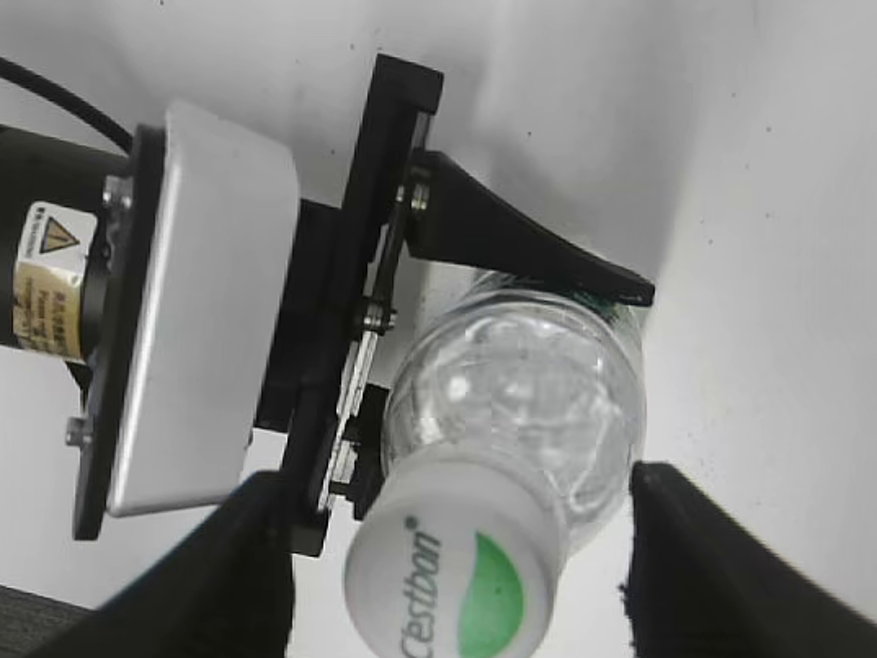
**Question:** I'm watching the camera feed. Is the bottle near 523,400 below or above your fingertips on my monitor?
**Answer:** above

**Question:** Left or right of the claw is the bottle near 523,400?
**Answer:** right

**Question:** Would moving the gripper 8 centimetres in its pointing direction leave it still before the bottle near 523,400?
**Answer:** no

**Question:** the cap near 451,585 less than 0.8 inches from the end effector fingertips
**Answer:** yes

